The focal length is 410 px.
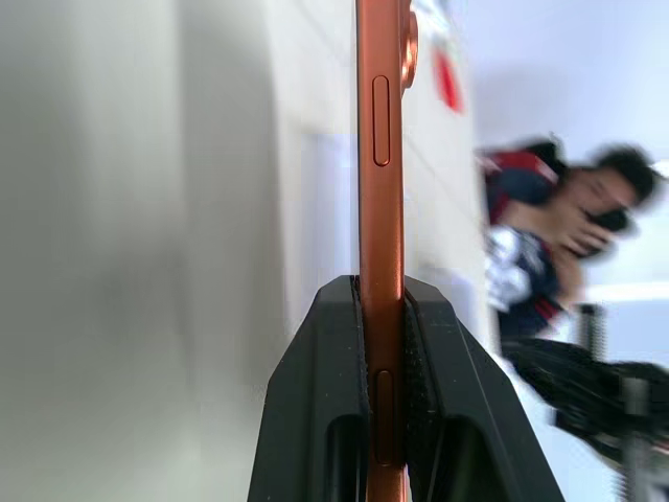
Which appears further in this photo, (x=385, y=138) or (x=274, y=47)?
(x=274, y=47)

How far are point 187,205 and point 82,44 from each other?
6.2 centimetres

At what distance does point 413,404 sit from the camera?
6.9 cm

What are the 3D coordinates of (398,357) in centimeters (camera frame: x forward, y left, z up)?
(7.6, -1.2, -1.9)

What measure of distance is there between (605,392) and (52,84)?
0.886 ft

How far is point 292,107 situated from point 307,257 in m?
0.089

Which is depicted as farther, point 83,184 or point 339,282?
point 83,184

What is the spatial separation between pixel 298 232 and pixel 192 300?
0.085 meters

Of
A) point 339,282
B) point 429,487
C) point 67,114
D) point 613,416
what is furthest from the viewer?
point 613,416

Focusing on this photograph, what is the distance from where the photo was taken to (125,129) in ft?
0.468

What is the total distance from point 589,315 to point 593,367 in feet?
0.168

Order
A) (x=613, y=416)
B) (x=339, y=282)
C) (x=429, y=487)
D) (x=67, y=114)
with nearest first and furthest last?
(x=429, y=487) < (x=339, y=282) < (x=67, y=114) < (x=613, y=416)

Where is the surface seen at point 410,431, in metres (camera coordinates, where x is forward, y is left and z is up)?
(0.071, -0.013, -0.031)

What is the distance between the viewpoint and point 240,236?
0.186 metres

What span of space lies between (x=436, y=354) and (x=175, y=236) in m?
0.118

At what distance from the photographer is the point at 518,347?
0.212 metres

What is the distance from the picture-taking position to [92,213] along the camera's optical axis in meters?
0.128

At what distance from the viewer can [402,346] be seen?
77 mm

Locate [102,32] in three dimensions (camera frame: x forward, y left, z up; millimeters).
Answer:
(140, 80, 76)

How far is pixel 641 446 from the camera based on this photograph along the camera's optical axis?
7.84 inches

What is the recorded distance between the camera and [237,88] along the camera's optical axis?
0.199 meters

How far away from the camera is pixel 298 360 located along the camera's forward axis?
0.224 ft
